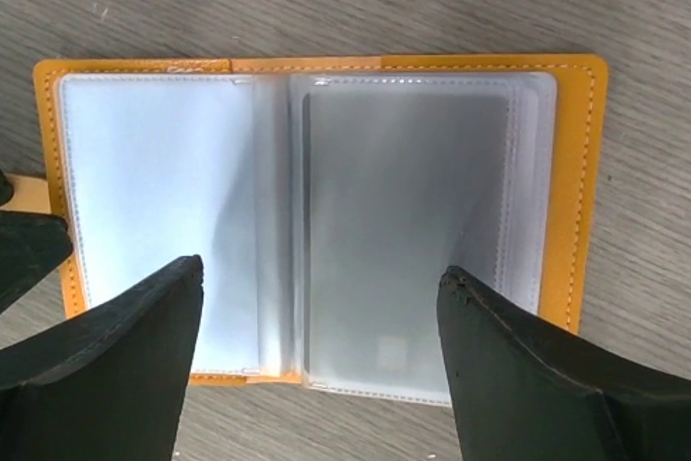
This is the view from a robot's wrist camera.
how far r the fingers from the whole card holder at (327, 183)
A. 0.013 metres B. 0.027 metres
B

